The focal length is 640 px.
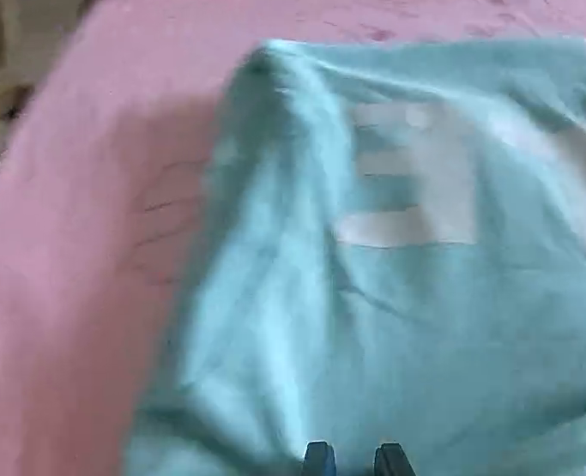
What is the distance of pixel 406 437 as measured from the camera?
0.167 metres

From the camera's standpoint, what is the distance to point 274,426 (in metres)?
0.166

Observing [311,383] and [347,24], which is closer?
[311,383]

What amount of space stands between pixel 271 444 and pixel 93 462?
0.210 ft

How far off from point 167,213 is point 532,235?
0.151 m

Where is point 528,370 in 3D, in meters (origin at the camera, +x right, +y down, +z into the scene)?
(0.069, 0.038, 0.176)

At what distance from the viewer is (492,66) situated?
306 millimetres

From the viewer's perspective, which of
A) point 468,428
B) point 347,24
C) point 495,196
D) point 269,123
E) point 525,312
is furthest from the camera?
point 347,24

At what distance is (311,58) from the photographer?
0.312 meters

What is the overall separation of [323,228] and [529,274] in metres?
0.074

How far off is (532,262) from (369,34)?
8.88 inches

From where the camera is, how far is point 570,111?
0.272 meters

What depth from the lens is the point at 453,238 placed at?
21.9cm

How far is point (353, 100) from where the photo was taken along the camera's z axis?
0.928 ft

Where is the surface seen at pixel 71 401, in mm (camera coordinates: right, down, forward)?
(-77, 54, 205)

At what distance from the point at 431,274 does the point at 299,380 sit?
5.8 cm

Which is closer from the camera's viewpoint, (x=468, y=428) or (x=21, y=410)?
(x=468, y=428)

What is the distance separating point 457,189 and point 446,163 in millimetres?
15

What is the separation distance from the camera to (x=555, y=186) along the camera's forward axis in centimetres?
23.4

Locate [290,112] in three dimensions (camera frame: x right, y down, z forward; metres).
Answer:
(-0.002, -0.053, 0.270)

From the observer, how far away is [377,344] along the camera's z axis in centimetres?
19.2

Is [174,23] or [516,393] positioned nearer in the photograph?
[516,393]

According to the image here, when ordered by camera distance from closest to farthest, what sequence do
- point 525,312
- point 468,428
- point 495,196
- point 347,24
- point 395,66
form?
point 468,428, point 525,312, point 495,196, point 395,66, point 347,24
